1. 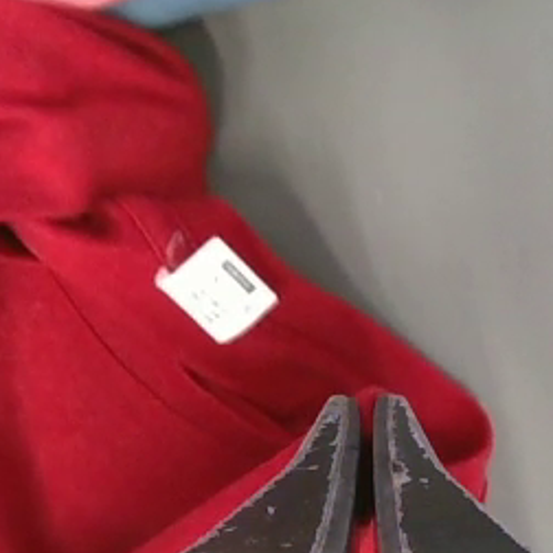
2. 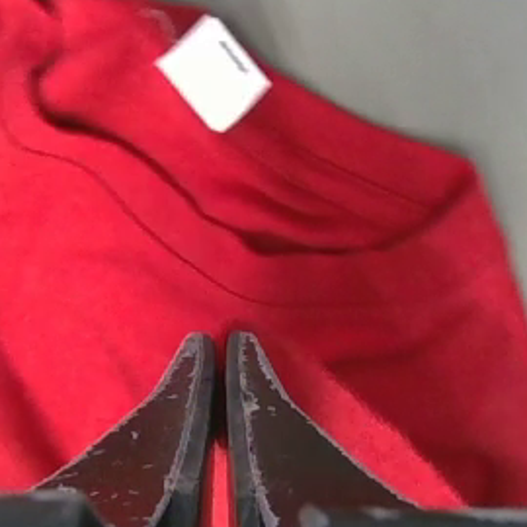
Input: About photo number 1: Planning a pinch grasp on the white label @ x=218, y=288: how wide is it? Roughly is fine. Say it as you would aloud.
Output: twenty-five millimetres
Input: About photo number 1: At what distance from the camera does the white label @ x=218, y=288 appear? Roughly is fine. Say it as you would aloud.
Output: two hundred twenty-two millimetres
